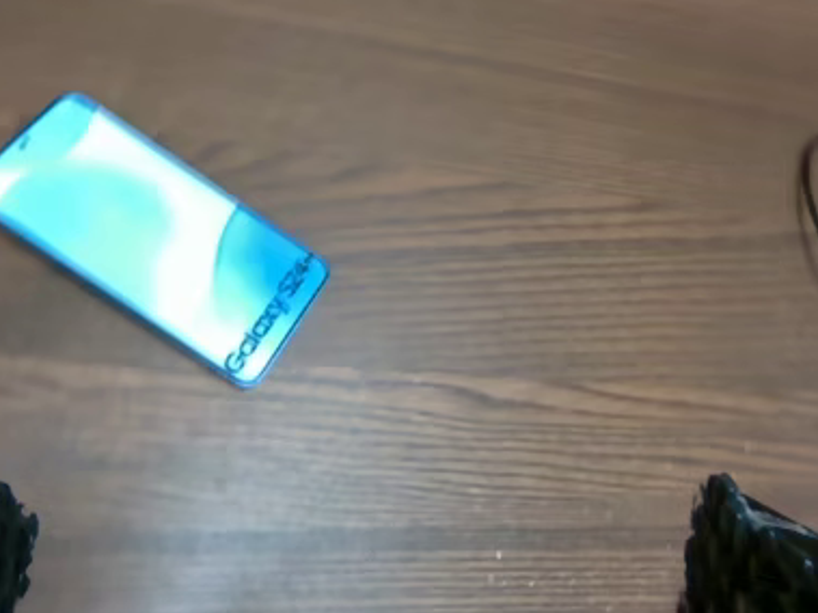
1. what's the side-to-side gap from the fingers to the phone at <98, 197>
12.5 cm to the left.
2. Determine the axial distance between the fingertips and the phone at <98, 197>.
23.7 cm.
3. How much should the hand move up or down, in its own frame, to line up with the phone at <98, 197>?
4.0 cm down.
